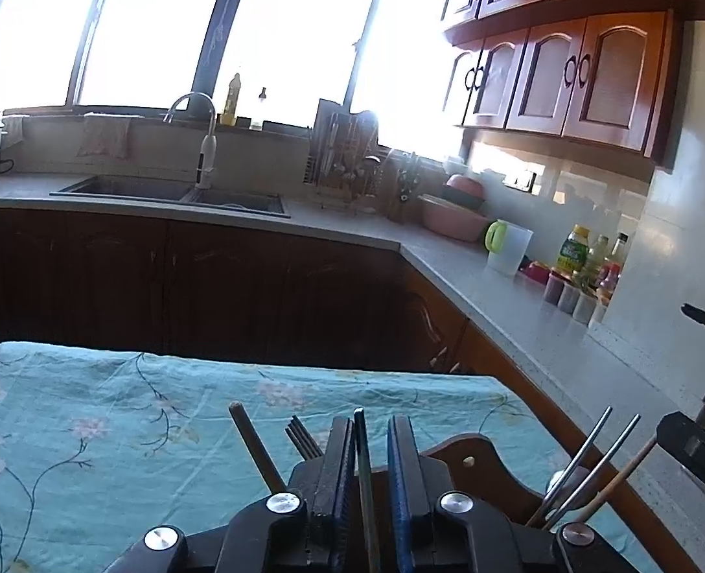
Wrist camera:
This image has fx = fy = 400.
Q: Pick the nearer of the surface at <143, 61> and the wooden stick at <623, 476>.
(A) the surface at <143, 61> (B) the wooden stick at <623, 476>
A: (B)
Q: Pick the nearer of the surface at <324, 242> and the surface at <405, 454>.
(A) the surface at <405, 454> (B) the surface at <324, 242>
A: (A)
Q: Pick the nearer of the surface at <525, 198> and the surface at <658, 116>.
(A) the surface at <658, 116> (B) the surface at <525, 198>
A: (A)
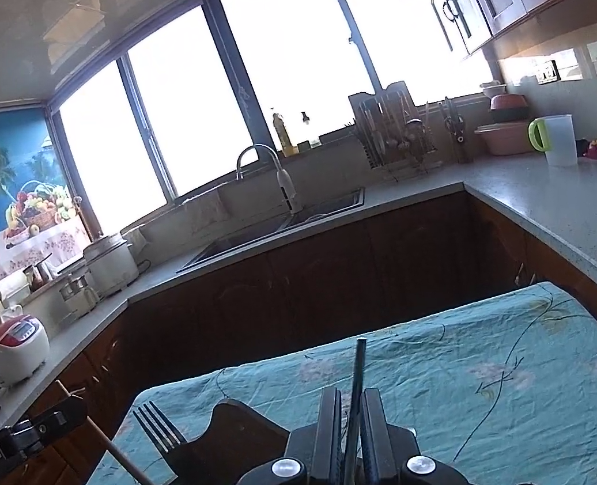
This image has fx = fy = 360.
Q: Pick the nearer of the fork at <156, 429> and the surface at <427, 246>.
(A) the surface at <427, 246> (B) the fork at <156, 429>
A: (B)
Q: Pick the nearer of the surface at <118, 338> and the surface at <123, 146>.
(A) the surface at <118, 338> (B) the surface at <123, 146>
A: (A)
Q: Pick the nearer of the surface at <141, 204> and the surface at <378, 351>.
(A) the surface at <378, 351> (B) the surface at <141, 204>
A: (A)
